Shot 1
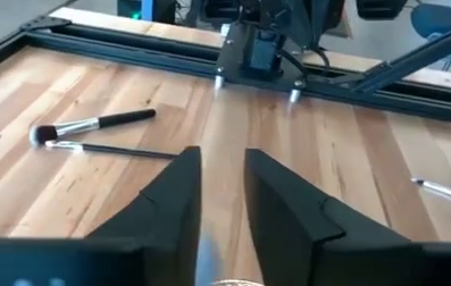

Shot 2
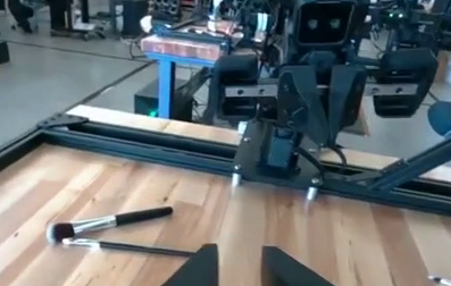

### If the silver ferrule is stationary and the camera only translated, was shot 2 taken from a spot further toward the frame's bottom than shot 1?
no

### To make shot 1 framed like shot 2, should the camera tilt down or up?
up

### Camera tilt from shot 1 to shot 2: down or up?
up

